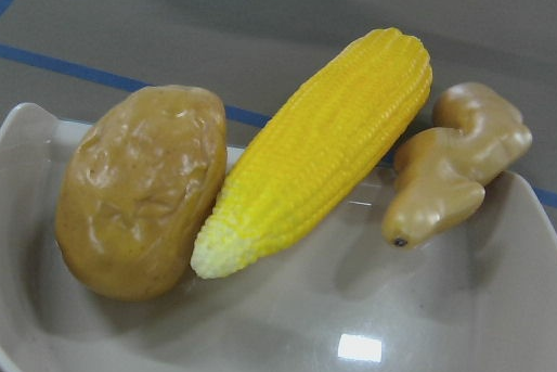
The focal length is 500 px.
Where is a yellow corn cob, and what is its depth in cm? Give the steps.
Pixel: (329, 133)
Opposite edges: (269, 122), (347, 193)
Span in pixels = √((347 - 269)² + (193 - 122)²) = 105 px
Real span ≈ 4.5 cm
Depth = focal length · real span / span in pixels = 500 · 4.5 / 105 = 21.4 cm
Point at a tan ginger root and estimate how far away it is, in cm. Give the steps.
Pixel: (445, 165)
Opposite edges: (409, 139), (483, 201)
Span in pixels = √((483 - 409)² + (201 - 139)²) = 97 px
Real span ≈ 4.5 cm
Depth = focal length · real span / span in pixels = 500 · 4.5 / 97 = 23.2 cm
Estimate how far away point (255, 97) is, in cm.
28.3
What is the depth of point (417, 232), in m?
0.210
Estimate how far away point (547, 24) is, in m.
0.363
